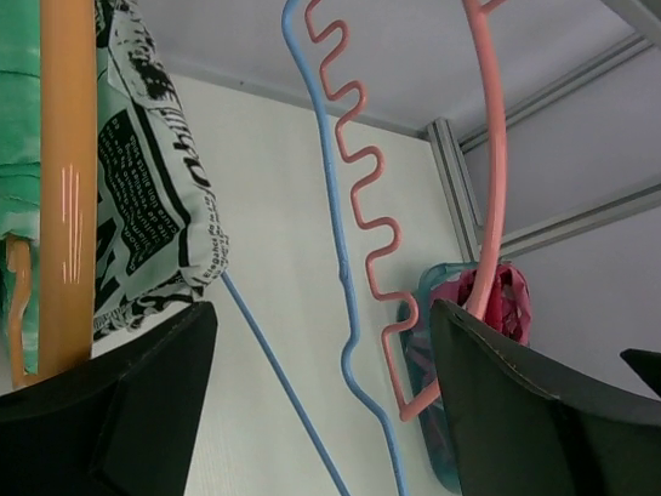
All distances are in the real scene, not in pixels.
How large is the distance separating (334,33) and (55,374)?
68.0cm

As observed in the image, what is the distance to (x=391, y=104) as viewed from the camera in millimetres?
900

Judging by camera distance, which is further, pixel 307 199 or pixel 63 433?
pixel 307 199

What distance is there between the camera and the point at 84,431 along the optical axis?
0.069 meters

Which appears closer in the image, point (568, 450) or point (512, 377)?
point (568, 450)

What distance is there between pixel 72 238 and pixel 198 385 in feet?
0.174

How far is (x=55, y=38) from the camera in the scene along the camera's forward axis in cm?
9.4

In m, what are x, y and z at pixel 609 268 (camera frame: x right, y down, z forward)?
(0.504, 0.037, 0.862)

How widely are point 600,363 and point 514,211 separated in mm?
336

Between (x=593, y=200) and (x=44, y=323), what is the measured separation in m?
0.811

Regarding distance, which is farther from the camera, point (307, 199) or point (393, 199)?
point (393, 199)

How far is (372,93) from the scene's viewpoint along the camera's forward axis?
85.2 cm

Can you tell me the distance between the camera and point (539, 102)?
3.140 ft

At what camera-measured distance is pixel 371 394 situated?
67.4 centimetres

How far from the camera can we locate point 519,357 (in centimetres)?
9.5

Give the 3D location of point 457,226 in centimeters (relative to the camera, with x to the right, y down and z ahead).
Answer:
(25.0, -4.3, 93.9)

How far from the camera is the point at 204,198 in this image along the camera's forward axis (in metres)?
0.262

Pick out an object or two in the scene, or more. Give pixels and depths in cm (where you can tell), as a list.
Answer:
- hanger (332, 201)
- trousers (148, 191): 26.4 cm
